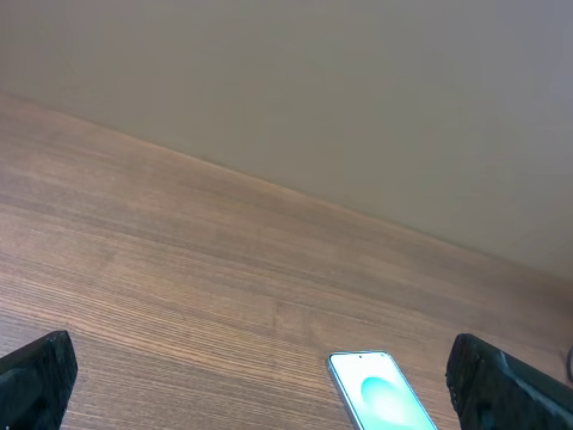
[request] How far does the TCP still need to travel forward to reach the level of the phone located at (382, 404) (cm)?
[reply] ~14.4 centimetres.
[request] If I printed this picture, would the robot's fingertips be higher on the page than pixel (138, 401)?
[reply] Yes.
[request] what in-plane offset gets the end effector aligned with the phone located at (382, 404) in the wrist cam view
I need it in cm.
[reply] 9.4 centimetres right / 20.4 centimetres down.
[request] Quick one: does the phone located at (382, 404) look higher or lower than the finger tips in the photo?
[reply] Lower.
